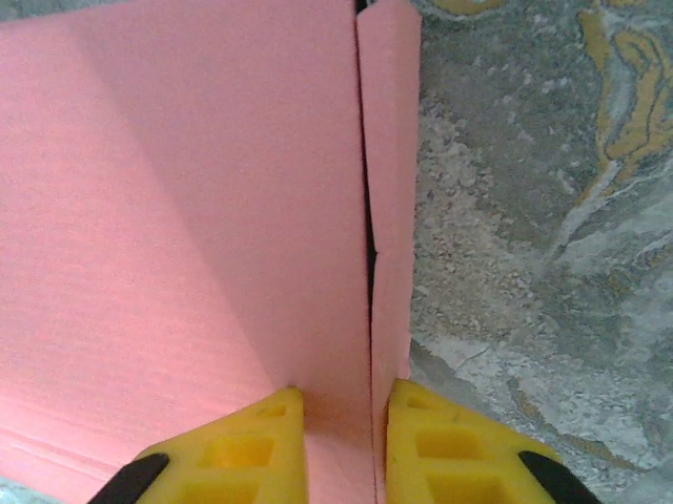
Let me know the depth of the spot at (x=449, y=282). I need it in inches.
The spot at (x=449, y=282) sits about 3.9 inches away.
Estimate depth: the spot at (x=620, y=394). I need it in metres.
Estimated at 0.096 metres.
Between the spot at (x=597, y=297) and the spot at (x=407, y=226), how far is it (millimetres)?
Around 45 millimetres.
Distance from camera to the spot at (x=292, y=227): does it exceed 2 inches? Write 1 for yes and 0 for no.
1
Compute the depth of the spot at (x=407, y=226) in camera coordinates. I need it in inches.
That's 3.4 inches.
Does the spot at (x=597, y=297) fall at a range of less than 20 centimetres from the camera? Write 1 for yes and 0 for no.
1
